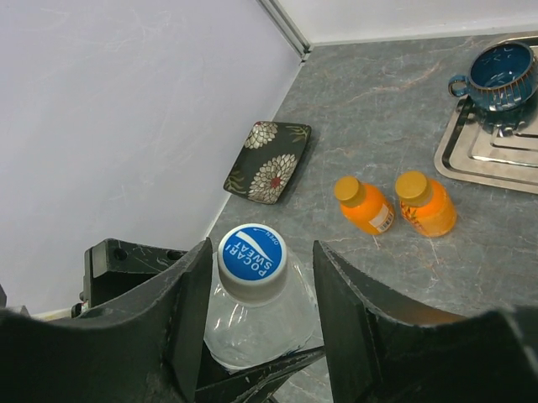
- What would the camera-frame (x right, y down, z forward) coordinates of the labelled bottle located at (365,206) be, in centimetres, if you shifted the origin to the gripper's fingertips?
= (14.1, -1.5, 31.7)
